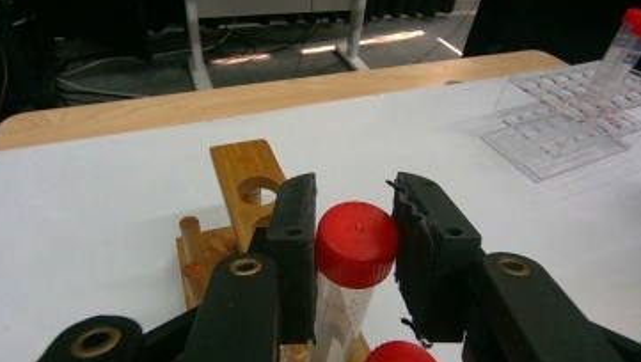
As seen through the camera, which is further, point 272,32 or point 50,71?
point 272,32

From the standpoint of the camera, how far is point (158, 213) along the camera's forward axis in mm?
297

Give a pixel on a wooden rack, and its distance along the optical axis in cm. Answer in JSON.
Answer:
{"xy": [247, 171], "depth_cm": 21.5}

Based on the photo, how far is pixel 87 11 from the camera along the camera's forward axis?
155.4 cm

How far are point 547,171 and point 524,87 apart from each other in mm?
86

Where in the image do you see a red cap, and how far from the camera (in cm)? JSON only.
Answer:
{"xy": [356, 243], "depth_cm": 9.0}

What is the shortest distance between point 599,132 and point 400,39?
1.99m

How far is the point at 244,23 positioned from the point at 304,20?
34.8cm

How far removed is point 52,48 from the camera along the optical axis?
5.516 feet

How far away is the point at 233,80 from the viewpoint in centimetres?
172.7

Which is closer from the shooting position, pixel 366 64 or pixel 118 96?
pixel 118 96

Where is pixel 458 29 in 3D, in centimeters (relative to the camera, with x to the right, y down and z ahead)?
(87.0, -95.3, 245.1)

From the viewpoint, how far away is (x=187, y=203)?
30.9 centimetres

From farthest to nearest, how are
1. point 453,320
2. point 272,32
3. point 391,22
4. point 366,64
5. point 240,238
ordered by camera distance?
point 391,22 → point 272,32 → point 366,64 → point 240,238 → point 453,320

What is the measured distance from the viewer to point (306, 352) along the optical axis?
126mm

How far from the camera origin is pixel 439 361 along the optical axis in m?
0.23

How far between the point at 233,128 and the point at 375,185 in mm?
155

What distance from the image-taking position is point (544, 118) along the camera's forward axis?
41.6 cm

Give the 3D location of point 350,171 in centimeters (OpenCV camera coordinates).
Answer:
(2.8, -0.9, 35.8)
